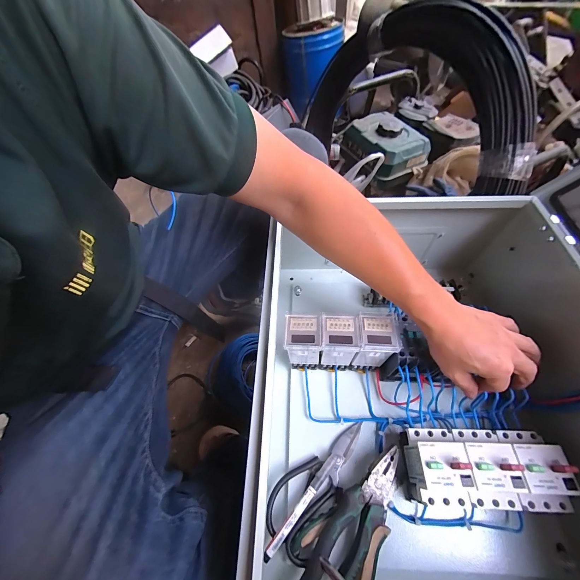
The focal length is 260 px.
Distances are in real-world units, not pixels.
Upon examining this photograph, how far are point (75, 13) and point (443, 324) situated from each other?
386mm

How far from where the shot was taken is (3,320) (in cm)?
14.3

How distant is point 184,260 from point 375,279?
0.994 feet

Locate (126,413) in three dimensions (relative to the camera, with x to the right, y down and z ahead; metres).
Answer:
(-0.183, 0.138, 0.294)

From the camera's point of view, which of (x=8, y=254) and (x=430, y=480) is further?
(x=430, y=480)

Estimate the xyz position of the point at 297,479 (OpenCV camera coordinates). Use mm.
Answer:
(10, 262, 362)

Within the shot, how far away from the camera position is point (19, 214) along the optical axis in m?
0.160

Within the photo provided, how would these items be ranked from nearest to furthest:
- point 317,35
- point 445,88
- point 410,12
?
point 410,12 → point 317,35 → point 445,88

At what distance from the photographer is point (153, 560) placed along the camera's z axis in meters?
0.208

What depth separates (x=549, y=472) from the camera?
29.9 centimetres

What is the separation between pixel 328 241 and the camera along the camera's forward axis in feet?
0.976

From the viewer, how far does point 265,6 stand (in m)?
1.096

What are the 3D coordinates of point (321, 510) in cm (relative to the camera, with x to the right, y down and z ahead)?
(4.1, 28.1, 33.4)

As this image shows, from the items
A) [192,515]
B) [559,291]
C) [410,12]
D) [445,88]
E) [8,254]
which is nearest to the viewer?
[8,254]

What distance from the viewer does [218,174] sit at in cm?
22.5

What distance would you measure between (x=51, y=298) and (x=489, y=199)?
529mm

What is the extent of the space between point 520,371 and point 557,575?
0.768 ft

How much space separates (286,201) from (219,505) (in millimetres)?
460

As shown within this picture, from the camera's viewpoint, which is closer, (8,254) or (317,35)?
(8,254)

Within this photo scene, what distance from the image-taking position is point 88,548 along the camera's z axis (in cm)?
19.4

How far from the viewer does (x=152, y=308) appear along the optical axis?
403 mm

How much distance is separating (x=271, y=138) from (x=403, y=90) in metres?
1.433

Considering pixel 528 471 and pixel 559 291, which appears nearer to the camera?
pixel 528 471
